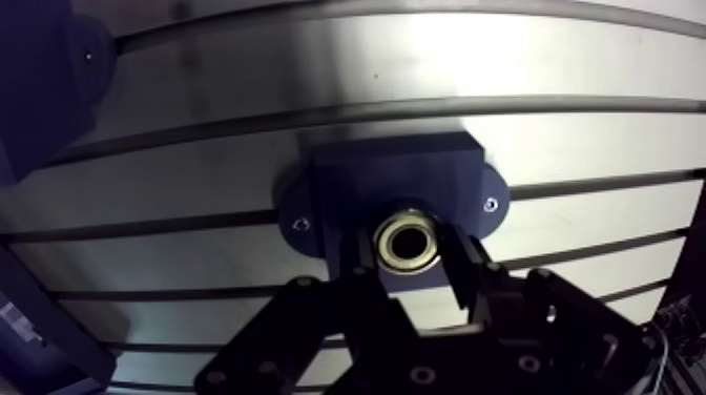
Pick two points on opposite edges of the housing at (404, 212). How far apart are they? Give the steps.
True span ≈ 11.8 cm
Edge pixels: (278, 224), (508, 203)
Span in the image = √((508 - 278)² + (224 - 203)²) = 231 px
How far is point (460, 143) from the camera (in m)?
0.174
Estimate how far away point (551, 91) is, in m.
0.177
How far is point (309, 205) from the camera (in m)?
0.193
